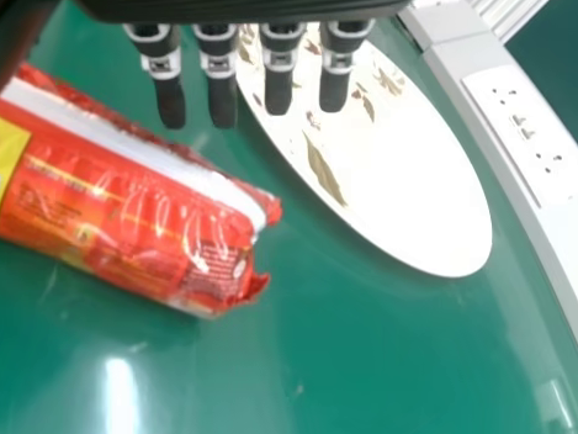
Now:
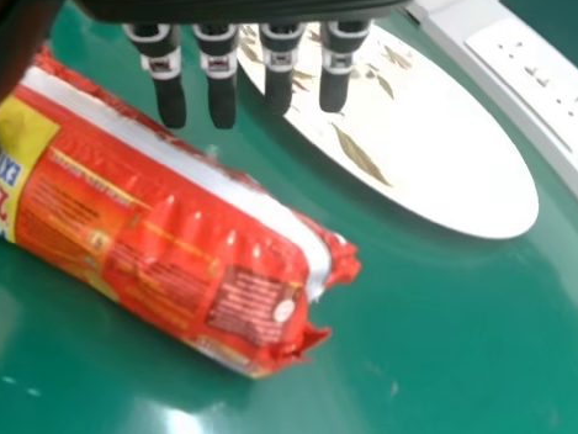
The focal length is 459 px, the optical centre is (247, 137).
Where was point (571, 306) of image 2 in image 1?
[501, 355]
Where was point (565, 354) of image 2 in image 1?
[483, 400]
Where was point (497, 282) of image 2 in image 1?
[431, 318]
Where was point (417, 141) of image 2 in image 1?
[387, 168]
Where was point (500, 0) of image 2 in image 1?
[505, 45]
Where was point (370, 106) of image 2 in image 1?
[349, 126]
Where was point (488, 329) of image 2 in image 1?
[410, 361]
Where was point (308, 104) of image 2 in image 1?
[293, 113]
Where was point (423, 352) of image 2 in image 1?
[340, 368]
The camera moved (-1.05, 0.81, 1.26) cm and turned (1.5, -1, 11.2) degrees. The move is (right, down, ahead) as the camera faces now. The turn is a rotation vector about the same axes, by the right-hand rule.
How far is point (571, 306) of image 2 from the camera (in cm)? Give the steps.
In image 1: (501, 355)
Lens distortion: too large to triangulate
Estimated depth ~ 26.9 cm
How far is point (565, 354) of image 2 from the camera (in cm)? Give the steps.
In image 1: (483, 400)
Lens distortion: too large to triangulate
Estimated depth ~ 22.8 cm
